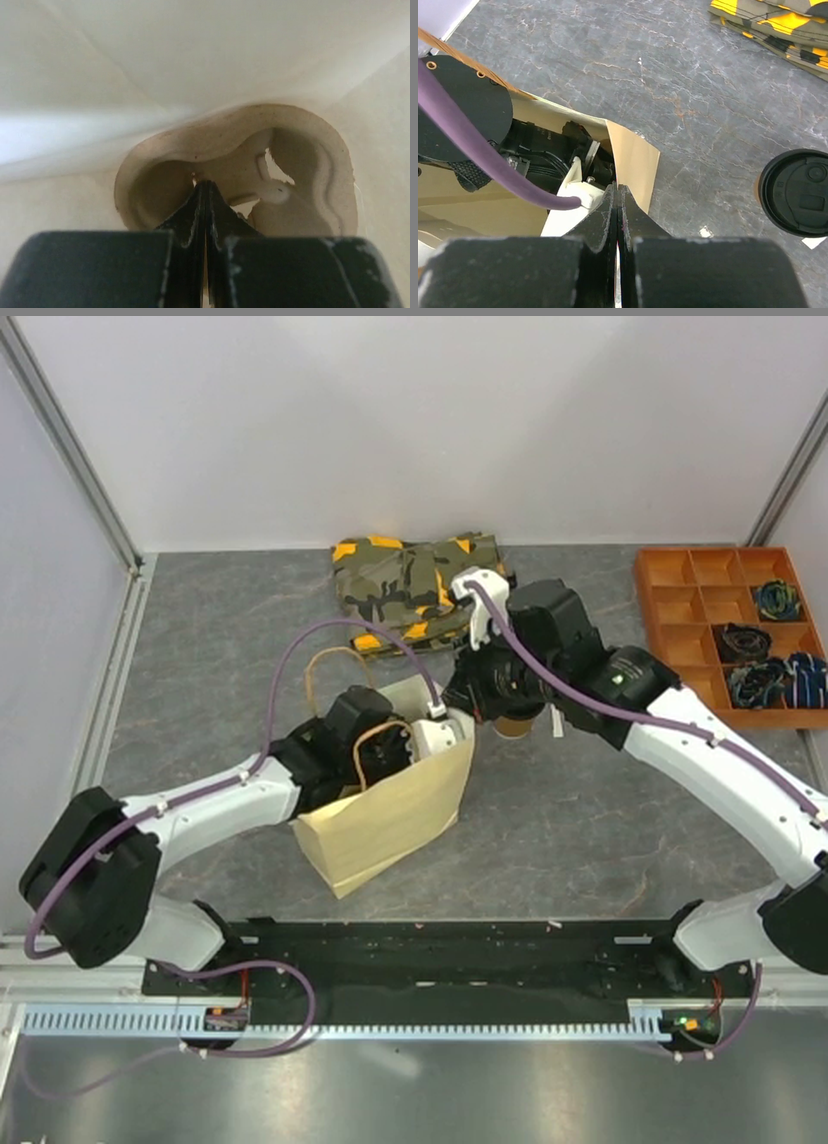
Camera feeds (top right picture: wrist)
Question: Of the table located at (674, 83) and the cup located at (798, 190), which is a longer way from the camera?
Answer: the table

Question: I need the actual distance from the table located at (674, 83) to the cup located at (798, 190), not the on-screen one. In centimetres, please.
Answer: 23.0 centimetres

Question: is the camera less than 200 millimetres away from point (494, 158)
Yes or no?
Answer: yes

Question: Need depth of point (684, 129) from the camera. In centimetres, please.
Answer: 38.8 centimetres

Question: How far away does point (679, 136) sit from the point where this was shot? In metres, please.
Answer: 0.389 metres

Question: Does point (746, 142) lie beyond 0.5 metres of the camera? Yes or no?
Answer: no

